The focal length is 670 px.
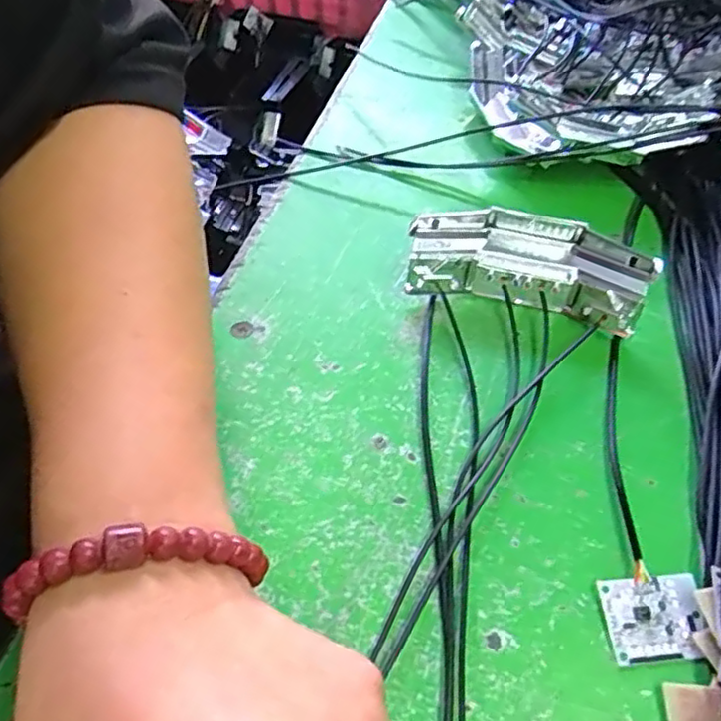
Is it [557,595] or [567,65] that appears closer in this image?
[557,595]

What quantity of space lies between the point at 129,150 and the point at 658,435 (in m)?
0.221

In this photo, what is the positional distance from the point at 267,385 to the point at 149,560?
106 mm

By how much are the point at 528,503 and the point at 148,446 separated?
0.426 feet

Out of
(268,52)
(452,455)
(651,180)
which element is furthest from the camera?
(268,52)

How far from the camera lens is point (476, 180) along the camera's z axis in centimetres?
34.4

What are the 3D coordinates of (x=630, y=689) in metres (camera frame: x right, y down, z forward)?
(0.080, 0.098, 0.200)

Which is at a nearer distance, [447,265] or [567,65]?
[447,265]

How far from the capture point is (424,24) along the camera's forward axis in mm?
443

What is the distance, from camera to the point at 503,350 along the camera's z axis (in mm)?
276

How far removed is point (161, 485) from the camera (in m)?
0.183

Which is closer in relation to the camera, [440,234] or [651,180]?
[440,234]

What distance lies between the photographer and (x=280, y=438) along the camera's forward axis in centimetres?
25.1

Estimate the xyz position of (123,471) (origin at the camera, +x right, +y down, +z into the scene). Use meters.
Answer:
(-0.064, 0.030, 0.180)

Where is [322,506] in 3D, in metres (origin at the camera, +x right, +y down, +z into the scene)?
(-0.013, 0.051, 0.233)

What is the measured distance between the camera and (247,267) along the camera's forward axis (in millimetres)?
304

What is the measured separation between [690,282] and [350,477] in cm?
18.3

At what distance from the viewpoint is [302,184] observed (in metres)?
0.339

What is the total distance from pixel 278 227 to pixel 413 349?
3.75 inches

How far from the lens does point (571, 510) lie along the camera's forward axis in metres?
0.233

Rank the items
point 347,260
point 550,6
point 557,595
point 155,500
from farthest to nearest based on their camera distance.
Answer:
point 550,6 > point 347,260 > point 557,595 > point 155,500

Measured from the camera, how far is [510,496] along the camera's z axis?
0.776ft

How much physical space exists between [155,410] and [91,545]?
0.149 feet
